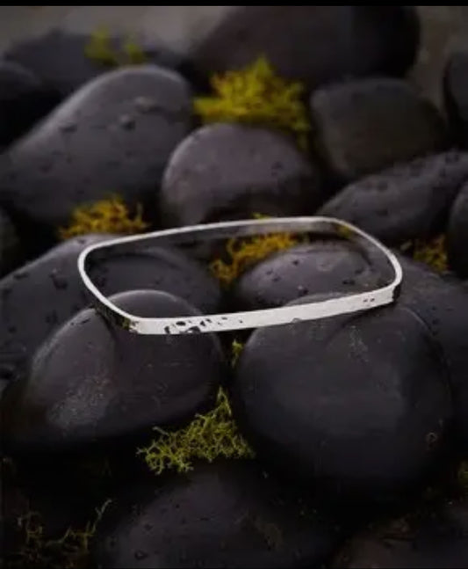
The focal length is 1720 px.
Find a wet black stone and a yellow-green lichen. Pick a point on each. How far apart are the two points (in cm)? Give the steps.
Wet black stone: pixel (314, 41), depth ~ 47.3 cm
Yellow-green lichen: pixel (257, 101), depth ~ 44.5 cm
Difference across the image ~ 2.5 cm
Depth difference = 47.3 - 44.5 = 2.8 cm
Distance = sqrt(difference across the image**2 + depth difference**2) = sqrt(2.5**2 + 2.8**2) = 3.8 cm
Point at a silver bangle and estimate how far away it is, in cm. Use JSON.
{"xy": [252, 315], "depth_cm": 33.9}
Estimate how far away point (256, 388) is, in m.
0.34
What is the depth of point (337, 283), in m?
0.37
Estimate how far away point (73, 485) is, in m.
0.35
